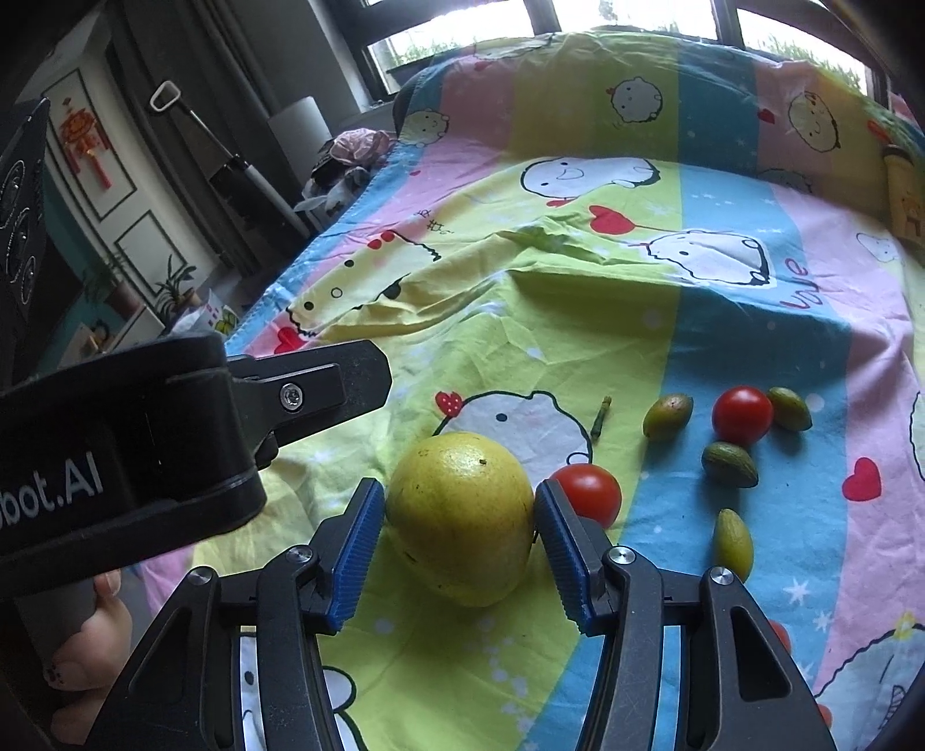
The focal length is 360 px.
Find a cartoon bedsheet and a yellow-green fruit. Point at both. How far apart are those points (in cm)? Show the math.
Cartoon bedsheet: at (566, 233), depth ≈ 24.0 cm
Yellow-green fruit: at (461, 496), depth ≈ 10.3 cm
Offset in the image plane ≈ 17.2 cm
Depth offset = 24.0 - 10.3 = 13.7 cm
Distance = √(offset in the image plane² + depth offset²) = √(17.2² + 13.7²) = 22.0 cm
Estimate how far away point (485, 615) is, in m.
0.12
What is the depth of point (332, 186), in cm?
58.4
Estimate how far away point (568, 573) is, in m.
0.08
